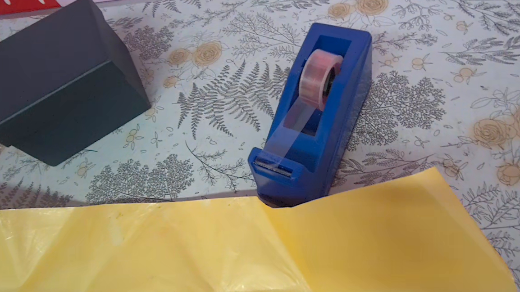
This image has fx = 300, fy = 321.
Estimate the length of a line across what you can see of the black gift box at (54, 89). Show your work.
Actual size ≈ 14.6 cm
Opposite edges: (20, 30), (87, 146)
Size in the image = √((87 - 20)² + (146 - 30)²) = 134 px
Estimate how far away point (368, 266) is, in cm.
21.9
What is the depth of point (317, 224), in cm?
21.8
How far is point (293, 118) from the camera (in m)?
0.240
